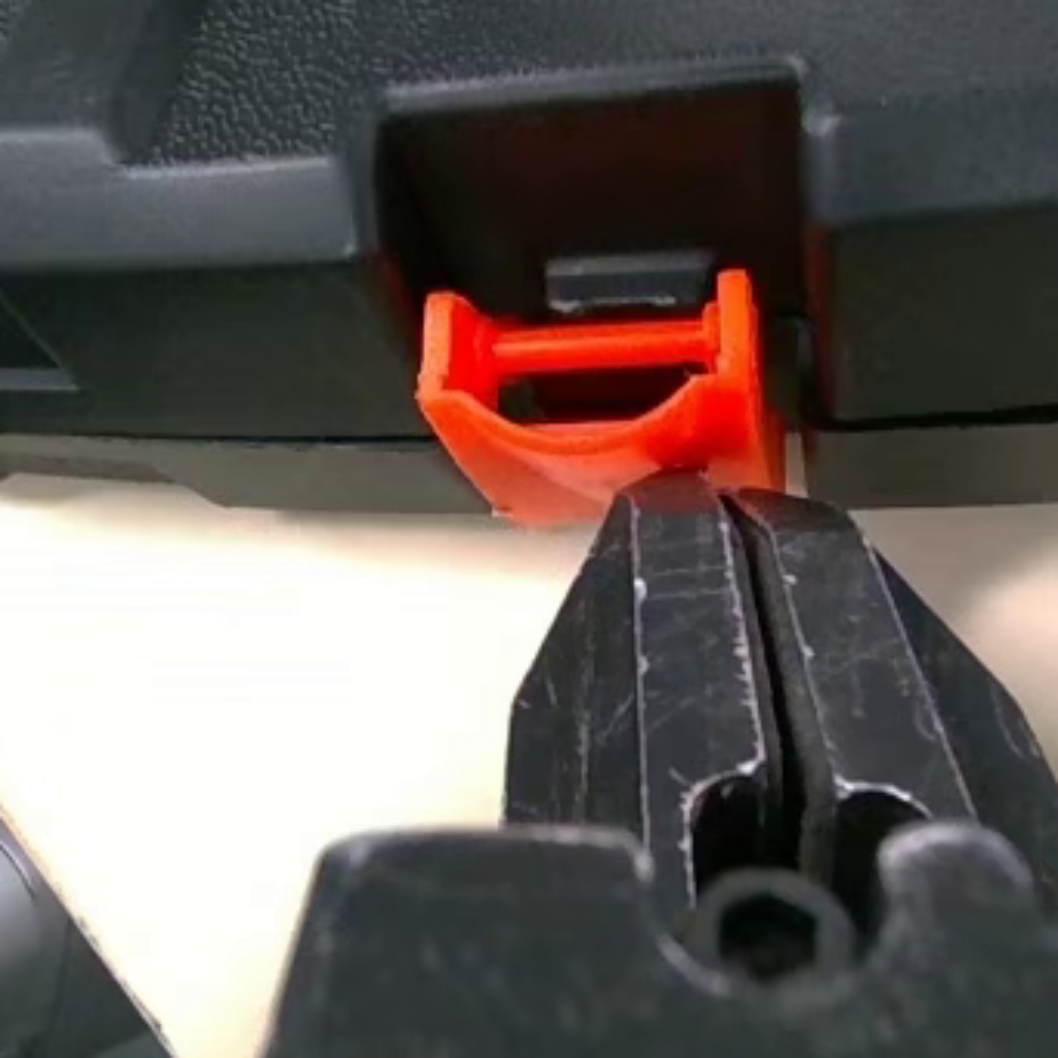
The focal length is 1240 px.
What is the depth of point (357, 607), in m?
0.151
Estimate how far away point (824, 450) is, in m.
0.112
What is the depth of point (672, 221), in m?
0.101
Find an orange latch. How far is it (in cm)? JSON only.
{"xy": [539, 471], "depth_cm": 10.3}
